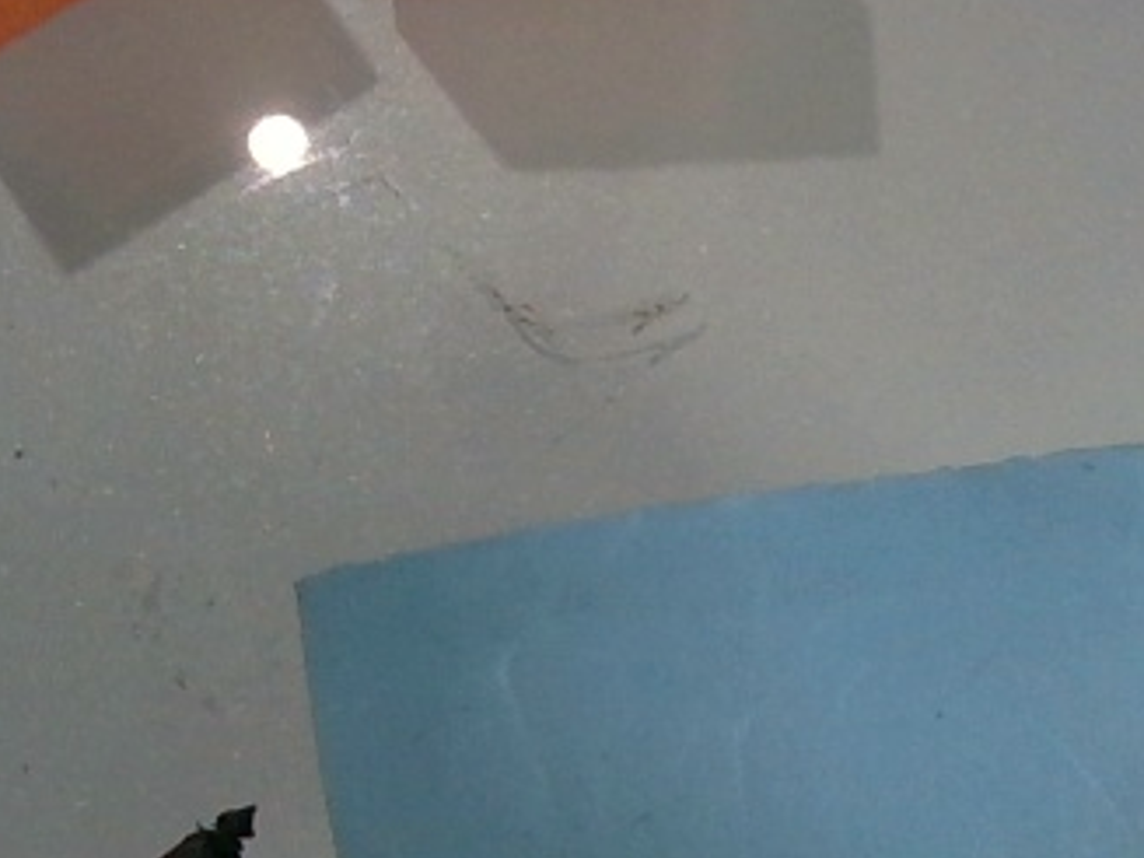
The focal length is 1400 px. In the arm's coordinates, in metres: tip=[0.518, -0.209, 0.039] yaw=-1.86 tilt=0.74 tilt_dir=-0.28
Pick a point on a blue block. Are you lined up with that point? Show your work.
Blue block: at (774, 824)
Where the gripper would land, going straight down: (775, 808)
Offset right in the picture ≈ -0.001 m
Offset up in the picture ≈ -0.001 m
Picture right, in the arm's axes = (cos(yaw), sin(yaw)) = (cos(-1.86), sin(-1.86)) = (-0.285, -0.958)
Picture up, in the arm's axes = (-sin(yaw), cos(yaw)) = (0.958, -0.285)
Move = offset right × picture right + offset up × picture up = -0.001 × (-0.285, -0.958) + (-0.001) × (0.958, -0.285) = (-0.001, 0.001) m
Target = tip + move = (0.518, -0.209) + (-0.001, 0.001) = (0.517, -0.208) m
Distance to move = √((-0.001)² + 0.001²) = 0.001 m
Lined up (within 0.02 m)? 0.001 < 0.02, so yes
